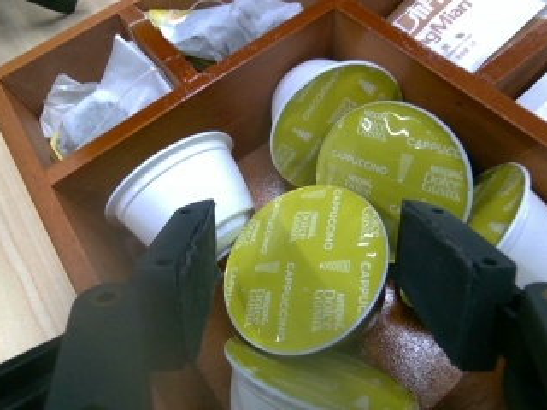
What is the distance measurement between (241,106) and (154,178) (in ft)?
0.160

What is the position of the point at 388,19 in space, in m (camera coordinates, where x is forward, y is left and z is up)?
(0.157, -0.049, 0.079)

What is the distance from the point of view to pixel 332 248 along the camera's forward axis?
0.106 m

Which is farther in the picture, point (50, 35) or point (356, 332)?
point (50, 35)

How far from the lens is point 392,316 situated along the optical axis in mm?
133

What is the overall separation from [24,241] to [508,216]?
0.190 m

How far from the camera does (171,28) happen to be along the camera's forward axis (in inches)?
5.74

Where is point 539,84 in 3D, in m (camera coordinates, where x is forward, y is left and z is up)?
(0.121, -0.088, 0.040)

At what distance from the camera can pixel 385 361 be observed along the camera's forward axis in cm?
12.7

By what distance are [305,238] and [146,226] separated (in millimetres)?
51

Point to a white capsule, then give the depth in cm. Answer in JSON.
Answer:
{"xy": [178, 181], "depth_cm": 11.7}

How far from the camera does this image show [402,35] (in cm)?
12.8

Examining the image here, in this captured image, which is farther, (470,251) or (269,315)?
(269,315)

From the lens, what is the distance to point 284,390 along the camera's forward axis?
8.3 centimetres

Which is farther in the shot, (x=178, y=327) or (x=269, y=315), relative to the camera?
(x=269, y=315)

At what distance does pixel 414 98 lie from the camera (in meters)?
0.132

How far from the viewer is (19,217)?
0.175 metres

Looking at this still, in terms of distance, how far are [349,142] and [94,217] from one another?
96mm
